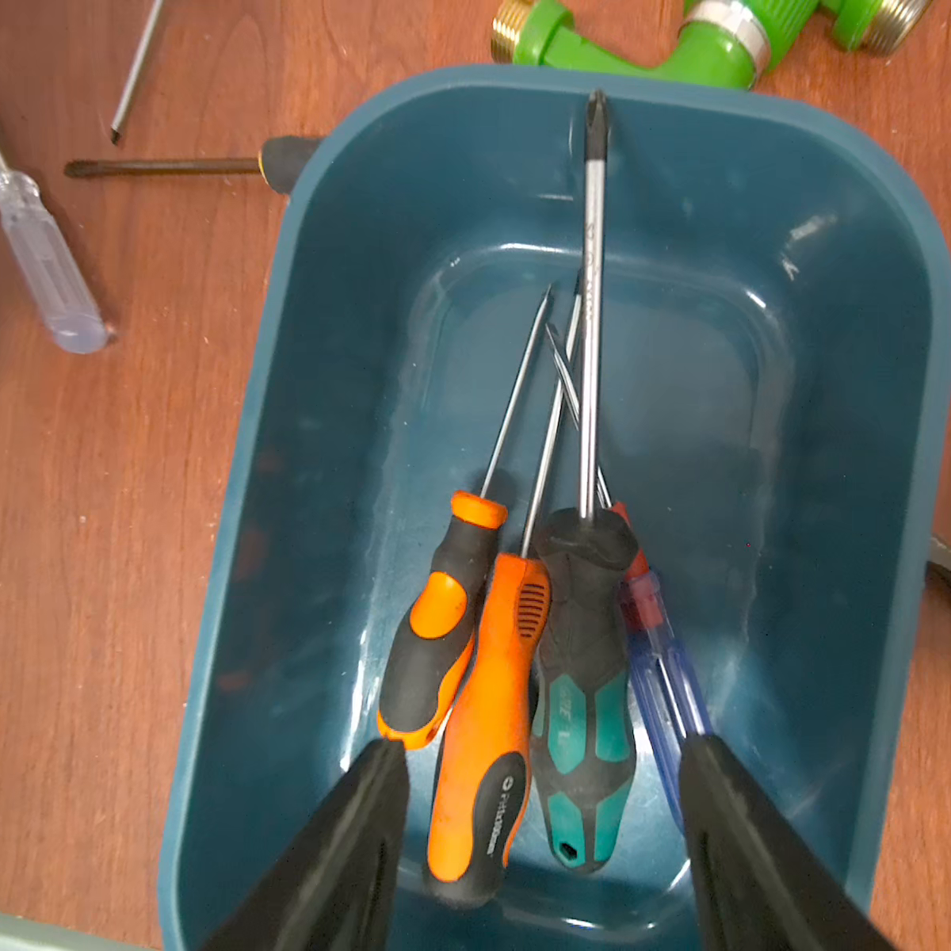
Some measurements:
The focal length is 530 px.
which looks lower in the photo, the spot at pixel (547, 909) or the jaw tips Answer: The spot at pixel (547, 909)
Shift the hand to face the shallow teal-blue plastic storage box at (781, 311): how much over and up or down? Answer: Right: 75mm / up: 53mm
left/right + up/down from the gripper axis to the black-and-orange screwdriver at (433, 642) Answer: Left: 39mm / down: 31mm
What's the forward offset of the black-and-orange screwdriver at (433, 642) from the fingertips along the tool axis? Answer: 64mm
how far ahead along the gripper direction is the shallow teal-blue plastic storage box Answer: 121mm
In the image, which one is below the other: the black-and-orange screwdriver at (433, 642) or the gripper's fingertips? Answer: The gripper's fingertips
